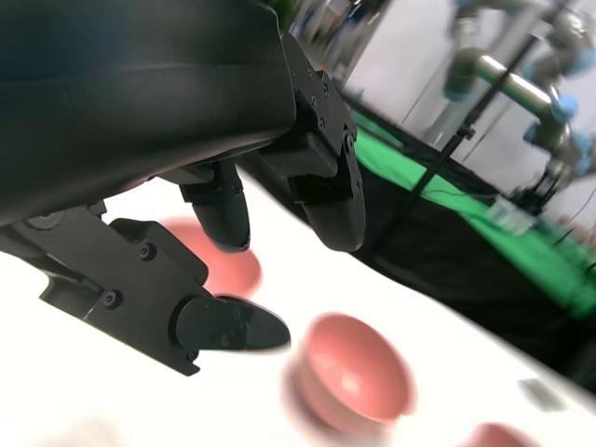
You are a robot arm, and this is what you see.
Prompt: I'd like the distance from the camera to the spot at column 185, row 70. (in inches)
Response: 2.5 in.

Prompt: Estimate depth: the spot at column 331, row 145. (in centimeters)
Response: 12.5 cm.

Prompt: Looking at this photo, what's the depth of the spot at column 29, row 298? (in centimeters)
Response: 28.0 cm.

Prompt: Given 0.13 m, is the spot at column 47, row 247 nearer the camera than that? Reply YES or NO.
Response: YES.

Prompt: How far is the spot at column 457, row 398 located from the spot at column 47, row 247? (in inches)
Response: 20.3 in.

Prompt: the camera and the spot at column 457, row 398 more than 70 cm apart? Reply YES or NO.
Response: NO.

